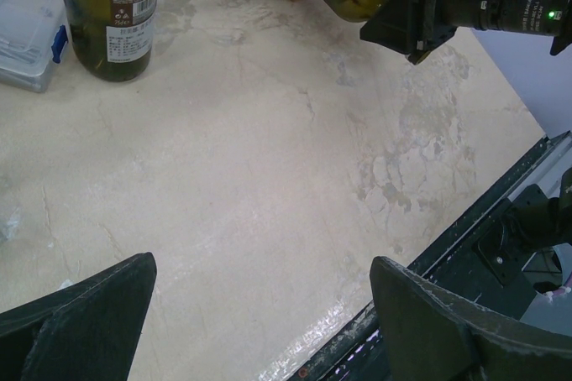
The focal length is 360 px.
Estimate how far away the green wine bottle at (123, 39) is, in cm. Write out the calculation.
Physical span ≈ 7.1 cm
Edge pixels: (72, 39), (152, 39)
Apparent span = 152 − 72 = 80 px
Distance = focal length × physical span / apparent span = 360 × 7.1 / 80 = 31.9 cm
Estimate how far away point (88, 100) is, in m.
0.360
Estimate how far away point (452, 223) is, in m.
0.498
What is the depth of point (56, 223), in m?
0.314
